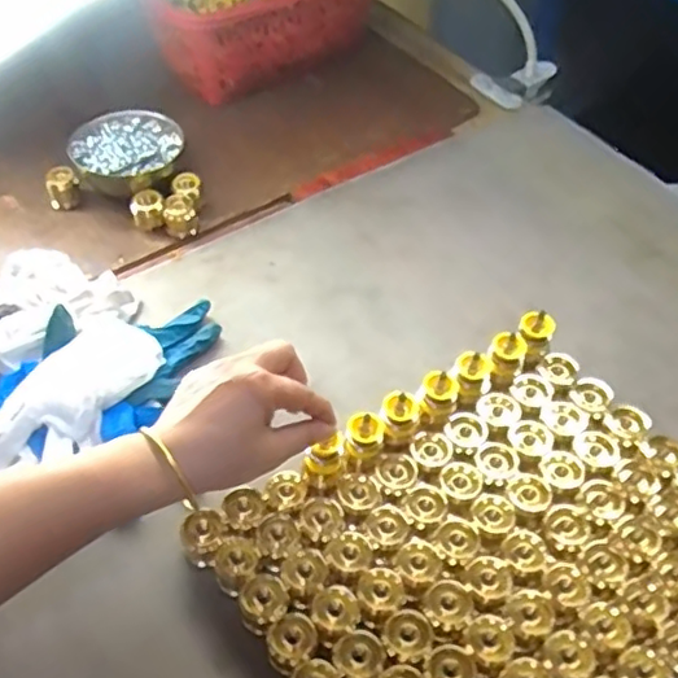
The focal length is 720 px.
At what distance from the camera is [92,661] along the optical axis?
40.8 centimetres

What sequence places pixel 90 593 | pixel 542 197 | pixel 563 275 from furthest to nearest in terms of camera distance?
pixel 542 197 > pixel 563 275 > pixel 90 593

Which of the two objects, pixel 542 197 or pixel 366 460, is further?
pixel 542 197

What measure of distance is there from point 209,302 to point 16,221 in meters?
0.244

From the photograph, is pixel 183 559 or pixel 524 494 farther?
pixel 524 494

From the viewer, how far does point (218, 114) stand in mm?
794

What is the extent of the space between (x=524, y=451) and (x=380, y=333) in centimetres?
16.0

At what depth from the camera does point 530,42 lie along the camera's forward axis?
894 mm

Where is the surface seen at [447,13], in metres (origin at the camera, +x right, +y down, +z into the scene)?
(0.173, -0.524, 1.275)

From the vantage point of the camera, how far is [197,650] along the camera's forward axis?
42.1cm

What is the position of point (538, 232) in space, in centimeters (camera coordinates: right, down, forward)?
(18.0, -9.3, 69.2)

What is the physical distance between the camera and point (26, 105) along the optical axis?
75.4 centimetres

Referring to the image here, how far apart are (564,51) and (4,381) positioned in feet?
3.860

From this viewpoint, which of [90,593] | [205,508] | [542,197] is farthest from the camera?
[542,197]

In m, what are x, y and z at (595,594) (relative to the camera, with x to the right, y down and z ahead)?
(0.163, 0.163, 0.456)

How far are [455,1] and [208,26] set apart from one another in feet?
2.058

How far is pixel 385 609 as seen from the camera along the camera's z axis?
0.439 metres

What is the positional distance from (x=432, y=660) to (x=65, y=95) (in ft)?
2.159

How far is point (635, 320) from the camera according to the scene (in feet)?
2.046

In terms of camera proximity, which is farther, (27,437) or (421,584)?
(27,437)

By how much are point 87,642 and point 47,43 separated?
21.71 inches

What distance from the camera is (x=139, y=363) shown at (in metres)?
0.552

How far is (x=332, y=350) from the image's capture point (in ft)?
1.971
